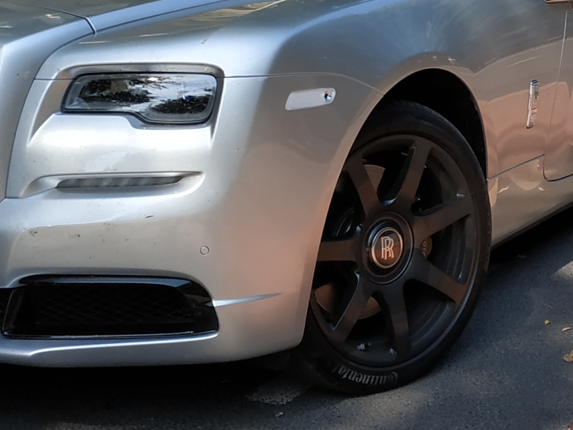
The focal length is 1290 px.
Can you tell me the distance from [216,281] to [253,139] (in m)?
0.34

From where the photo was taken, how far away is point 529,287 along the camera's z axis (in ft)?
14.9

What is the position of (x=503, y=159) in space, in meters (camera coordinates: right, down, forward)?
(0.67, -0.17, 3.97)

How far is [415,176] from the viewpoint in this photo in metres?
3.50

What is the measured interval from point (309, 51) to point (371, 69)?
0.25 meters

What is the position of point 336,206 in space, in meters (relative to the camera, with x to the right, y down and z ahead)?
(0.13, -0.02, 3.36)

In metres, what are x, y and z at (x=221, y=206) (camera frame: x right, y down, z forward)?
(-0.15, -0.02, 2.92)

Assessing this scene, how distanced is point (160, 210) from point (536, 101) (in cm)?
166

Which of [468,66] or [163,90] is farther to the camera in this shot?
[468,66]

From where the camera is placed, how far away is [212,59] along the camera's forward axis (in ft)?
9.65

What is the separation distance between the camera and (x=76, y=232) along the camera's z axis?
292 cm

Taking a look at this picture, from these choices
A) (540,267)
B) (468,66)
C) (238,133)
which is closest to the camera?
(238,133)

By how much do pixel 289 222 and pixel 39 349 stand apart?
647mm

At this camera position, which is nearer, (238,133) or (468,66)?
(238,133)

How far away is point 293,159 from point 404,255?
0.62 metres

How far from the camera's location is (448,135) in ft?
11.7

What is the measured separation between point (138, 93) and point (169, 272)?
1.35 ft

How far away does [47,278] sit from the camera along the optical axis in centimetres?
298

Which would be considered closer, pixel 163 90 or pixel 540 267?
pixel 163 90

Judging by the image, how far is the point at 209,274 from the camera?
2.97 metres

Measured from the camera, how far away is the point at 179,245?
9.61ft

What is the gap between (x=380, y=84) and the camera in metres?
3.31

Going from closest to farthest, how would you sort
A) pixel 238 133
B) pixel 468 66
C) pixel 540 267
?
1. pixel 238 133
2. pixel 468 66
3. pixel 540 267
